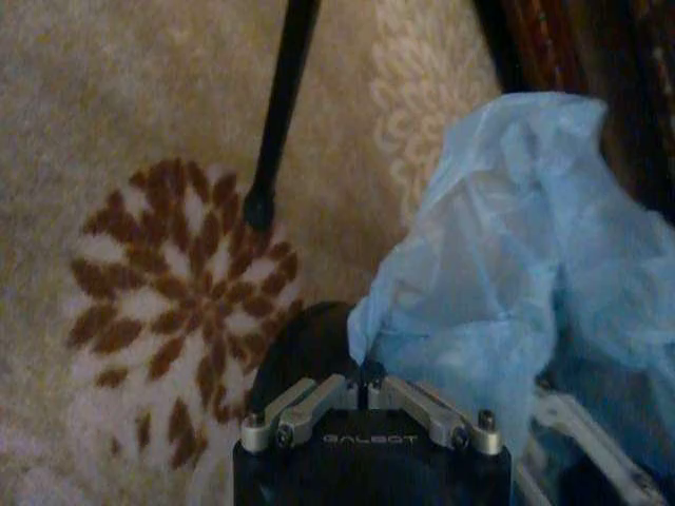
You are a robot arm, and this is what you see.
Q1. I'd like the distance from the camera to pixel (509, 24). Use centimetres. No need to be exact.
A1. Approximately 66 centimetres.

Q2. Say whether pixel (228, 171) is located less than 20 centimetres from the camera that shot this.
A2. No.

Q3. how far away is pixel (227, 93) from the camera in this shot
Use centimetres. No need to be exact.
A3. Approximately 36 centimetres.

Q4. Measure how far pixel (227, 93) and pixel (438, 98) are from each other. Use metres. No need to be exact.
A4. Approximately 0.40 metres.

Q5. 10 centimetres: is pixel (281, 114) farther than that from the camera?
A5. Yes.

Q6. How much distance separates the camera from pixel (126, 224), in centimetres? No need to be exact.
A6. Approximately 29 centimetres.

